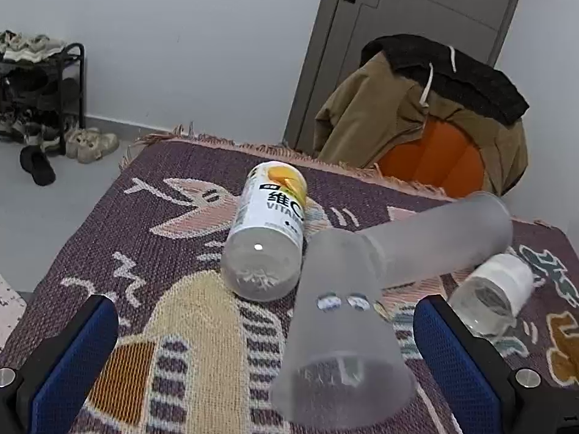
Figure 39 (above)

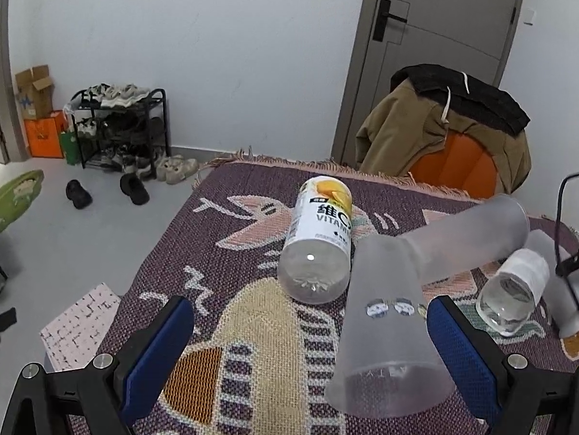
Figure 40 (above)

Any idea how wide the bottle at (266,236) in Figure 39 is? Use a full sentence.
The width of the bottle at (266,236) in Figure 39 is 6 cm.
